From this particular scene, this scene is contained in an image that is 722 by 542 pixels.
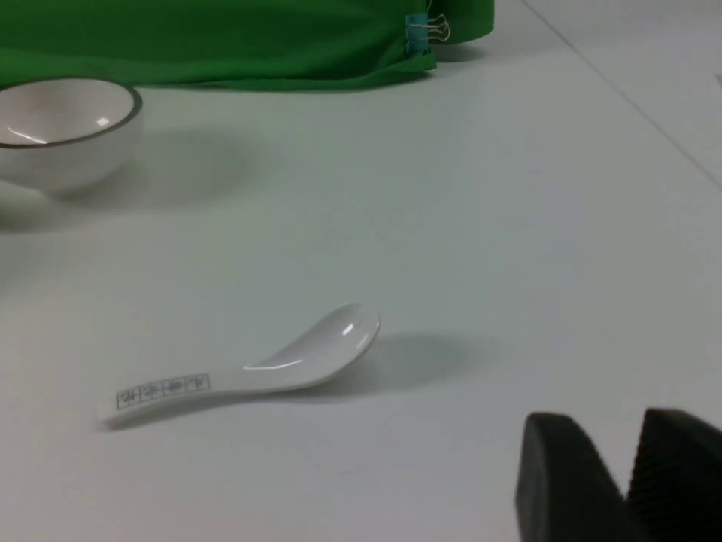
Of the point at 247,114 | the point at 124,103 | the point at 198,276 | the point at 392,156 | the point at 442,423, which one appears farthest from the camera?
the point at 247,114

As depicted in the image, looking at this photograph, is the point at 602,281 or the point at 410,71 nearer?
the point at 602,281

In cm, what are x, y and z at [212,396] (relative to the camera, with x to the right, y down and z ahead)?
(-6.8, 5.7, 31.0)

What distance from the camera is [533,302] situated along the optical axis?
372 millimetres

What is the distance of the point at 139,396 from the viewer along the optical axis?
11.83 inches

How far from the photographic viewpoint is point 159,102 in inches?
23.16

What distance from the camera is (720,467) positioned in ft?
0.299

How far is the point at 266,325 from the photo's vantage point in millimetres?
352

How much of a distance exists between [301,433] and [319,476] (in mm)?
24

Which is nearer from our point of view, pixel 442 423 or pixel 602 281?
pixel 442 423

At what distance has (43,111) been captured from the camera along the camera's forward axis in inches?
18.30

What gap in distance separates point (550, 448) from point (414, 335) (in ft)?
0.826

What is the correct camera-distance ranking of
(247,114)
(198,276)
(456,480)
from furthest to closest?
1. (247,114)
2. (198,276)
3. (456,480)

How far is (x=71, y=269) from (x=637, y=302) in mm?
316

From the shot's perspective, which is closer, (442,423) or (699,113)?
(442,423)

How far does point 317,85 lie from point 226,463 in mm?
418

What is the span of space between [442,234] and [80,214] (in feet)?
0.755

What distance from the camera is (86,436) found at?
11.40 inches

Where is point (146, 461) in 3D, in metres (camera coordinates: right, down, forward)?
(-0.088, 0.079, 0.280)

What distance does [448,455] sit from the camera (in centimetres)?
28.6

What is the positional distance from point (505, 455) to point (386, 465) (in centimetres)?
5.1

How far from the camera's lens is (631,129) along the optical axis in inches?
22.06

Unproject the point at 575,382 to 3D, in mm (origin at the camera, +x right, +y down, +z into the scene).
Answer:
(102, 53, 324)
